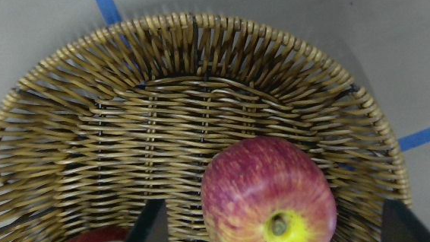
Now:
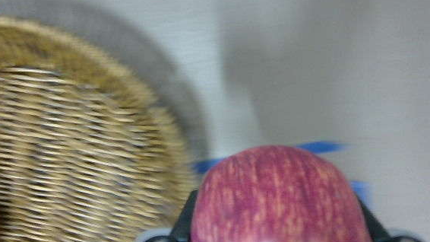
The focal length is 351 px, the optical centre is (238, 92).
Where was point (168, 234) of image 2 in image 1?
on the gripper
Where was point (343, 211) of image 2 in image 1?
on the gripper
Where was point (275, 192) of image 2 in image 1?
moved
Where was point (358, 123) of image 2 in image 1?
out of view
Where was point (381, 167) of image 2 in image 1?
out of view
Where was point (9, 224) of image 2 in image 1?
hidden
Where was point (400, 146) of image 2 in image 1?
out of view
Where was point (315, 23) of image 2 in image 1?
out of view
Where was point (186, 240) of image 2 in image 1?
on the gripper
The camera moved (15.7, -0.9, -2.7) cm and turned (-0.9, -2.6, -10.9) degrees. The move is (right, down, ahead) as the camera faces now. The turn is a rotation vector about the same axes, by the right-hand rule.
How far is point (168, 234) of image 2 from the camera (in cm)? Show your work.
Same point in image 1: it moves with the camera, so can't triangulate
Depth ≈ 11.8 cm
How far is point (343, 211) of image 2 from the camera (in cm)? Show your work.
Same point in image 1: it moves with the camera, so can't triangulate
Depth ≈ 11.8 cm
